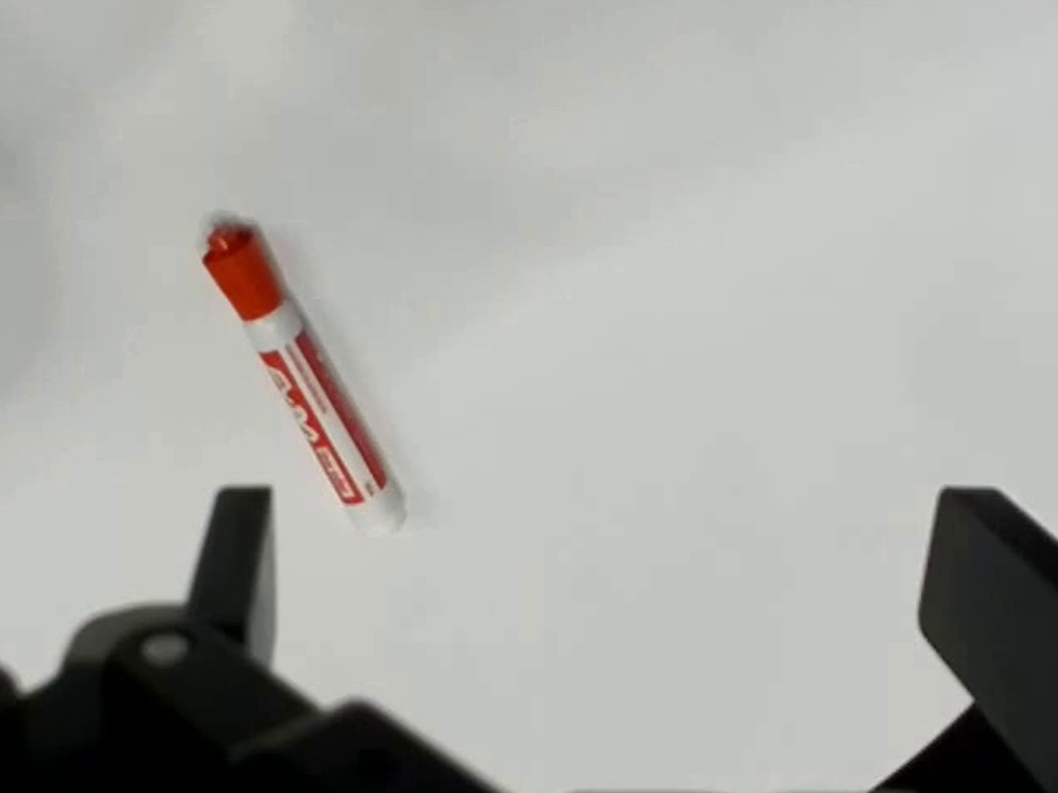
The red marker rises 1.7 cm from the table.
